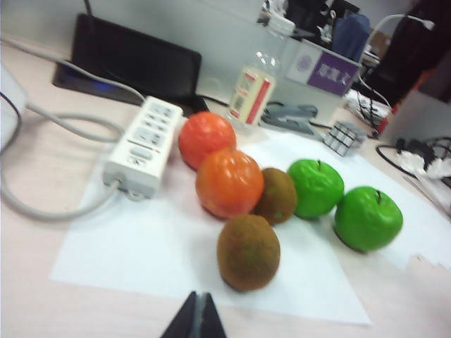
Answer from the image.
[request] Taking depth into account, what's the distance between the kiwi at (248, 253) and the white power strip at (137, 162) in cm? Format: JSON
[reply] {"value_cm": 15.0}
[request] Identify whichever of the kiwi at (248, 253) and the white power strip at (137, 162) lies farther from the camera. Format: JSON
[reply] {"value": "white power strip"}
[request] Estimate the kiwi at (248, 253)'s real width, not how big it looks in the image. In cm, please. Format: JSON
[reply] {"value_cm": 5.6}
